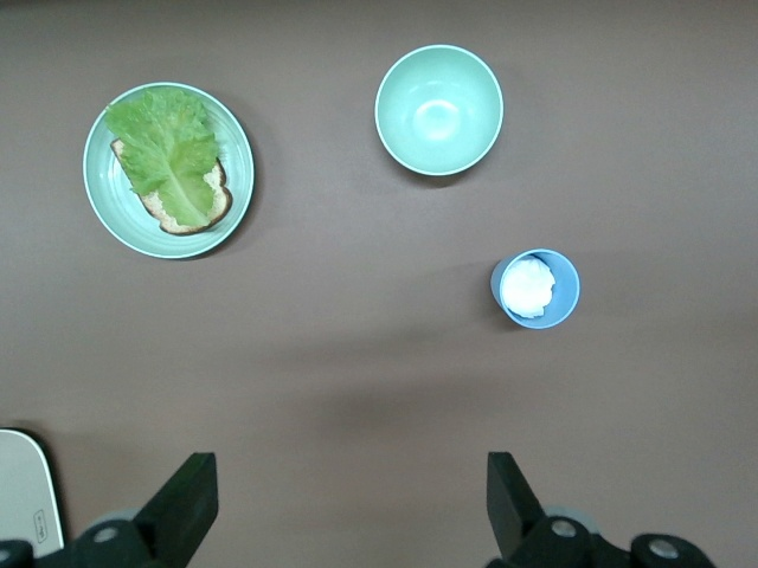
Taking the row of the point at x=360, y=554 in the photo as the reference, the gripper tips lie above it.
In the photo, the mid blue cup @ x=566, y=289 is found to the right of the gripper.
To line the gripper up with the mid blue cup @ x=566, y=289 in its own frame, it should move 20 cm right and 3 cm up.
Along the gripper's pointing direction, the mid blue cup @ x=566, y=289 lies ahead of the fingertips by 32 cm.
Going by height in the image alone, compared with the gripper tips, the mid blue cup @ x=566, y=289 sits higher.
